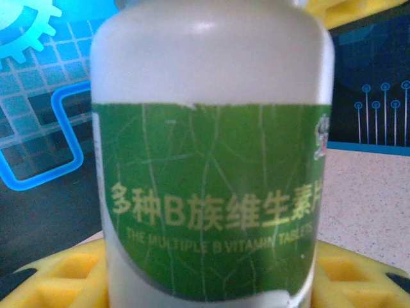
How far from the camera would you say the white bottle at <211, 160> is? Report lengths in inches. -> about 1.8 in
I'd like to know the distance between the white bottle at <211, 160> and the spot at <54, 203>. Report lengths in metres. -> about 0.521 m
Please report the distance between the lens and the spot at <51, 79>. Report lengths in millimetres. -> about 449 mm
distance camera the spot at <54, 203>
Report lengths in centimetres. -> about 47.0 cm
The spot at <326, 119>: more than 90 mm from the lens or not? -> no
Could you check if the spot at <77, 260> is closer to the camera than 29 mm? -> no
